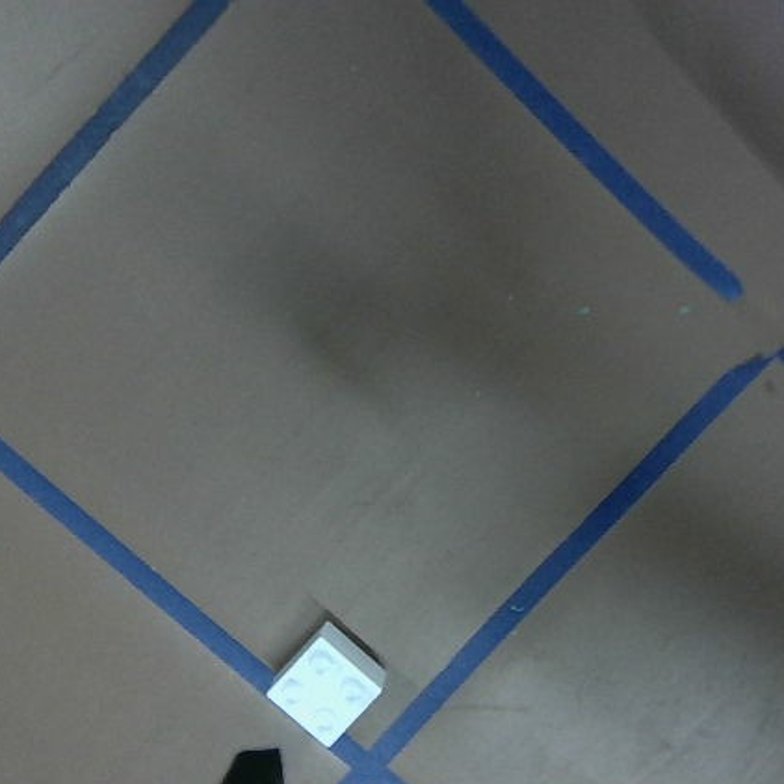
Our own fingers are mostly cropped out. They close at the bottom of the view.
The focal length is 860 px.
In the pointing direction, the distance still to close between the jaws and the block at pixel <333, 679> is 17.6cm.
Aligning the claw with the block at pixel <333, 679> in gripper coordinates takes 7.2cm left and 5.2cm down.
